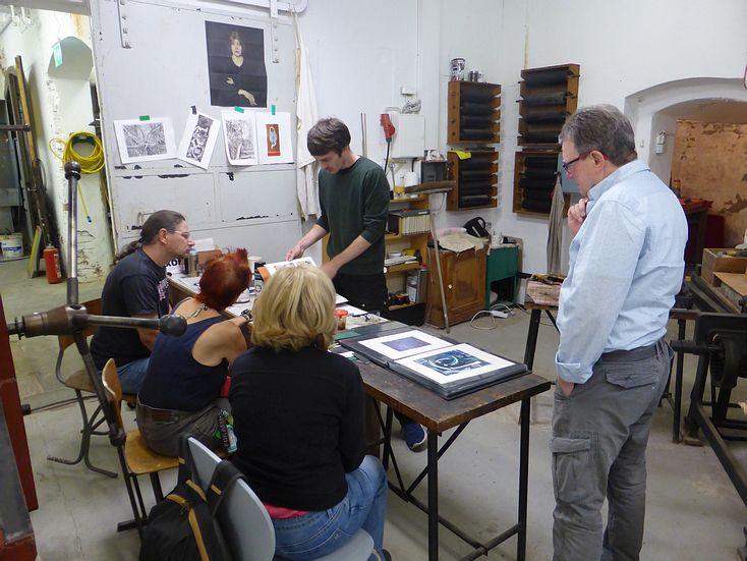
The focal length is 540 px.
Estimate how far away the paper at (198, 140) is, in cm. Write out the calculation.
Edges: (207, 114), (190, 164)
Physical span ≈ 35.8 cm
Span in the image = √((207 - 190)² + (164 - 114)²) = 53 px
Depth = focal length × physical span / span in the image = 540 × 35.8 / 53 = 364.8 cm
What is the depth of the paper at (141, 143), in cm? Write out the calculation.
Edges: (116, 141), (175, 141)
Physical span ≈ 37.9 cm
Span in the image = 175 - 116 = 59 px
Depth = focal length × physical span / span in the image = 540 × 37.9 / 59 = 346.9 cm
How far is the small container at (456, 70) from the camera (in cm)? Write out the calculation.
Edges: (457, 57), (457, 80)
Physical span ≈ 20.7 cm
Span in the image = 80 - 57 = 23 px
Depth = focal length × physical span / span in the image = 540 × 20.7 / 23 = 486.0 cm
